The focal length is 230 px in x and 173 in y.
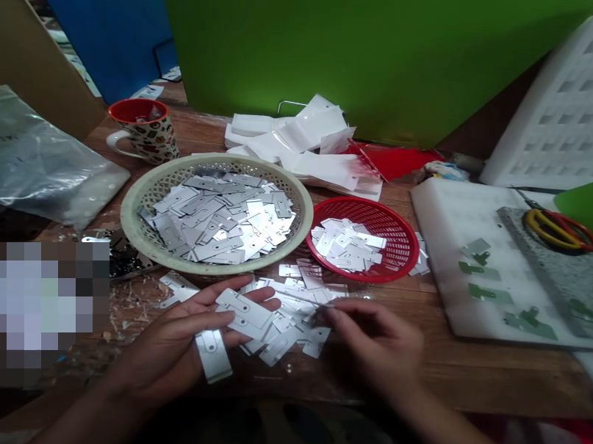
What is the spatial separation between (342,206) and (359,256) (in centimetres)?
10.8

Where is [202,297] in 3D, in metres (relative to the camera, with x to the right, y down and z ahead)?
(-0.101, 0.108, 0.249)

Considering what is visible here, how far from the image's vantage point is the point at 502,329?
310 millimetres

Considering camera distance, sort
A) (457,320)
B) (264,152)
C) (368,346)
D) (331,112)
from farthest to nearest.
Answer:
(331,112)
(264,152)
(457,320)
(368,346)

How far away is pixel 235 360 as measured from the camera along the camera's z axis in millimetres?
279

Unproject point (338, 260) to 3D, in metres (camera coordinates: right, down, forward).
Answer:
(0.062, 0.077, 0.362)

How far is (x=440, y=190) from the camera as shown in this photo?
1.457ft

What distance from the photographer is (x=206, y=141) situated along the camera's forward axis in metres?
0.463

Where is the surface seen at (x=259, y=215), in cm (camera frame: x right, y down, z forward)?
(-5.2, -1.2, 32.1)

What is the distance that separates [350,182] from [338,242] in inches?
5.85

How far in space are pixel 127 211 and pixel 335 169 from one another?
1.111 ft

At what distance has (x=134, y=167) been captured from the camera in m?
0.389

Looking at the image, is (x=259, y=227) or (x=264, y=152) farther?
(x=264, y=152)

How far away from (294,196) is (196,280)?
8.24 inches

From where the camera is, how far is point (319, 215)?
0.385m

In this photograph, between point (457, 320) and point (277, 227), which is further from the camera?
point (457, 320)

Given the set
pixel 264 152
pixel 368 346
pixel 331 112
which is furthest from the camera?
pixel 331 112

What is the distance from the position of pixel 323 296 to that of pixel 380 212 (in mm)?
193

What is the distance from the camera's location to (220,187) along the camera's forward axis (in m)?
0.332

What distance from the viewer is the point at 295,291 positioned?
333 mm

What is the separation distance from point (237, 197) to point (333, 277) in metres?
0.215

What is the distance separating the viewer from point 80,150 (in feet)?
1.000
